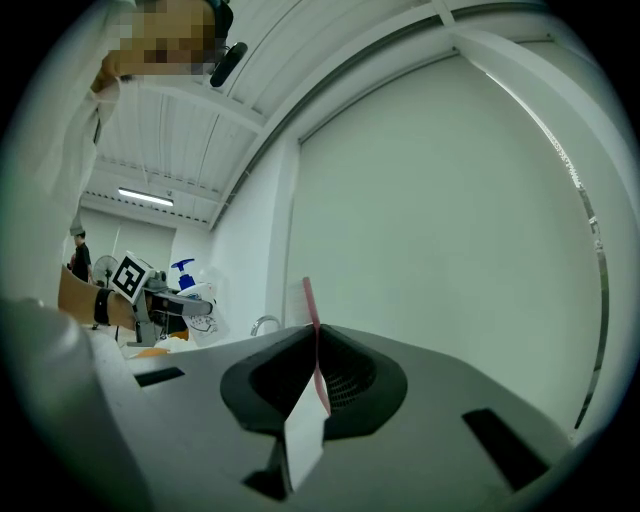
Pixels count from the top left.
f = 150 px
(1) How far from the camera would you say point (x=404, y=164) is? [metres]
Solution: I'd estimate 0.57 m.
(2) Based on this photo, what's the distance between point (x=205, y=233) and point (x=291, y=317)? [metres]
Solution: Around 4.24 m.
(3) Check the photo: how much farther is point (x=257, y=169) than point (x=331, y=255)? [metres]
Solution: Estimated 0.86 m.
(4) Point (x=205, y=233) or point (x=291, y=317), farther from camera?
Solution: Probably point (x=205, y=233).
(5) From this vantage point, how far off is point (x=275, y=136)? [metres]
Solution: Close to 1.48 m.
(6) Compute the depth of point (x=240, y=217) in camera coordinates. [metres]
Solution: I'd say 1.66 m.
(7) How much distance lies between point (x=331, y=255) and point (x=257, y=169), point to point? [metres]
Solution: Around 1.57 m.
